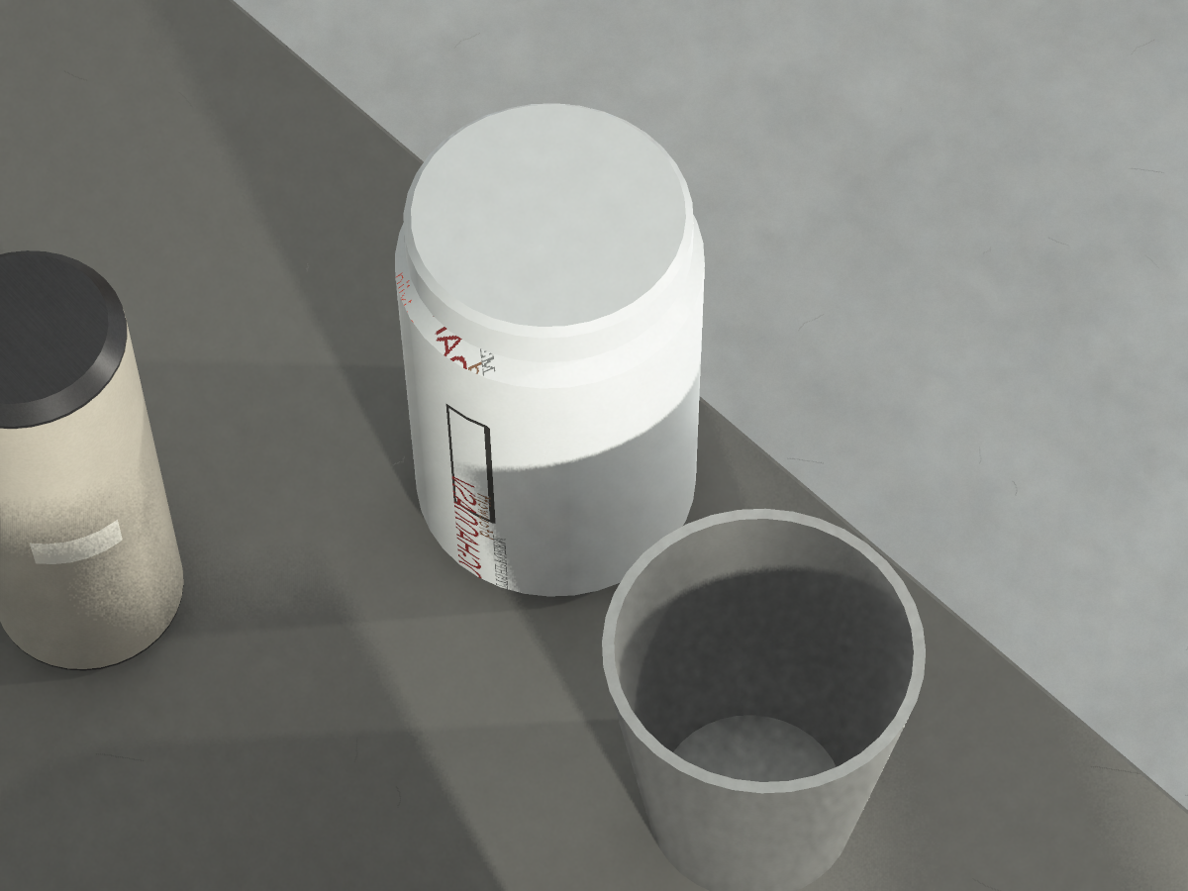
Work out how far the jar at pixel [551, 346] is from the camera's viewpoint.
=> 31.7 inches.
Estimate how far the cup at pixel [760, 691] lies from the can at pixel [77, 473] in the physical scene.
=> 7.7 inches.
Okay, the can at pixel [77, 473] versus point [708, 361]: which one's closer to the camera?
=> The can at pixel [77, 473].
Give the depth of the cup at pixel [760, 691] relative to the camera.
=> 34.6 inches.
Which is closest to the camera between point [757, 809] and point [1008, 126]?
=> Point [757, 809].
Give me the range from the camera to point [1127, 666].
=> 63.7 inches.
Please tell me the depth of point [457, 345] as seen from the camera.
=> 32.2 inches.
